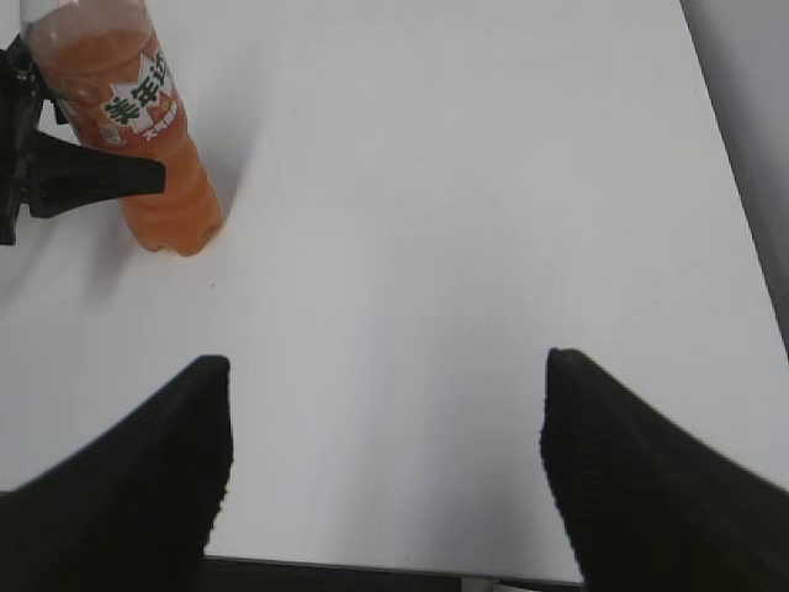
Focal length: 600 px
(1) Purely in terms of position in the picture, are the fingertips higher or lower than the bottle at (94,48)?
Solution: The fingertips are lower in the picture.
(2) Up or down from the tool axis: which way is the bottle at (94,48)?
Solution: In the gripper frame, the vertical direction toward the bottle at (94,48) is up.
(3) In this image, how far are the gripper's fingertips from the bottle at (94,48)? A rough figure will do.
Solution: The distance separating the bottle at (94,48) from the fingertips is 251 mm.
